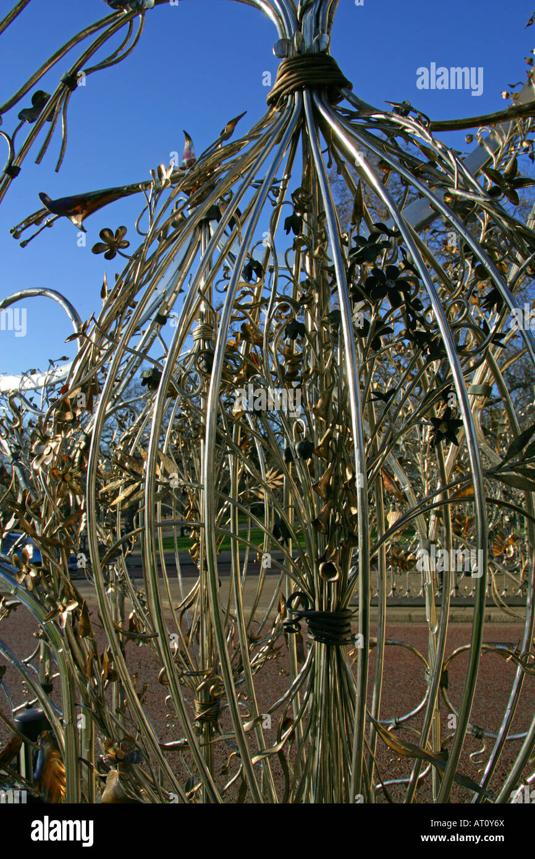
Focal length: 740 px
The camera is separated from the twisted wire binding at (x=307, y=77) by 159.2 centimeters.
